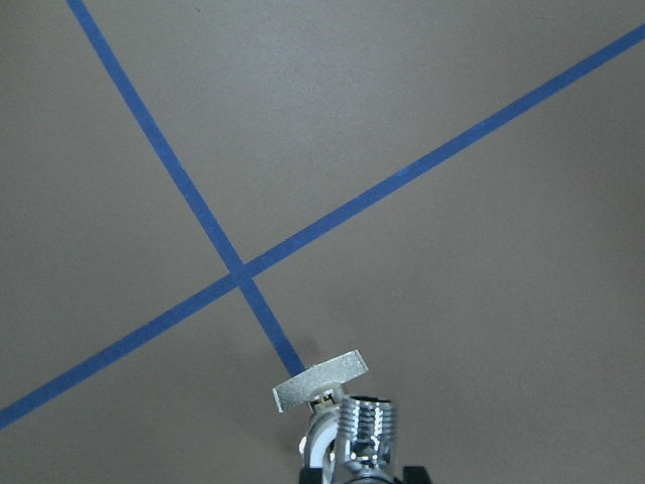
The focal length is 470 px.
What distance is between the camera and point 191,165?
314 millimetres

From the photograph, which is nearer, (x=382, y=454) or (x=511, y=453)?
(x=382, y=454)

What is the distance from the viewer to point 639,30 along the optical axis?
13.30 inches

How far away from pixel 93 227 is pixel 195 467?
16.3cm

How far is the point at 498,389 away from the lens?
282mm

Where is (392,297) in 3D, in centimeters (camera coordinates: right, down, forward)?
(4.4, 3.7, 29.4)

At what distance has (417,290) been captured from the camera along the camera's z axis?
0.29 metres

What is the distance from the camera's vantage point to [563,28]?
1.108ft

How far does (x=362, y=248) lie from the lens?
0.30 meters

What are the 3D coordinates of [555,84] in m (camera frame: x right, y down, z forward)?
(0.165, -0.110, 0.328)

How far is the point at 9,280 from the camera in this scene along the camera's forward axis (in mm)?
296

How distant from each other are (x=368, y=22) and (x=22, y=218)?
27.4cm

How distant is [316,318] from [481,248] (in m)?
0.12

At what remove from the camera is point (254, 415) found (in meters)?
0.28

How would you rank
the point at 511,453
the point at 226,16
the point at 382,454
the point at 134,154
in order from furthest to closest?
the point at 226,16 > the point at 134,154 > the point at 511,453 > the point at 382,454

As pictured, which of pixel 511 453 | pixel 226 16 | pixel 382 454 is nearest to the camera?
pixel 382 454

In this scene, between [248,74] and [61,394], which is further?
[248,74]

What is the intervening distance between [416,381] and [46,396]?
0.736 ft

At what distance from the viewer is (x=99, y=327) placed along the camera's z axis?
11.41 inches

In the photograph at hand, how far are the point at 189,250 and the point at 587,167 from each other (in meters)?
0.27

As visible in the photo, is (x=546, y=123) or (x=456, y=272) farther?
(x=546, y=123)

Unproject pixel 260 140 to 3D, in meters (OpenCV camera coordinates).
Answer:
(-0.042, -0.068, 0.318)

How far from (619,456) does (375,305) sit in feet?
0.55
